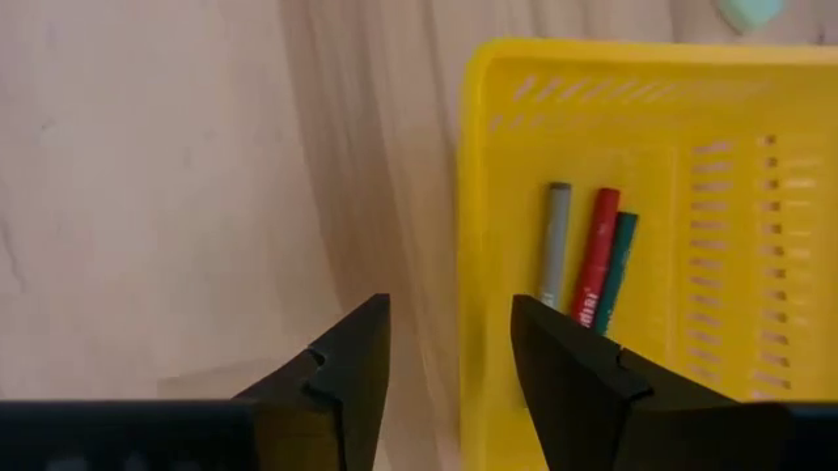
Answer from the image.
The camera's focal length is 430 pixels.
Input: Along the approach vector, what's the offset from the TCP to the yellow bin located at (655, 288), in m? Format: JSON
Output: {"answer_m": 0.052}
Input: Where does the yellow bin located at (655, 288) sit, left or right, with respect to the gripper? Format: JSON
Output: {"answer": "right"}
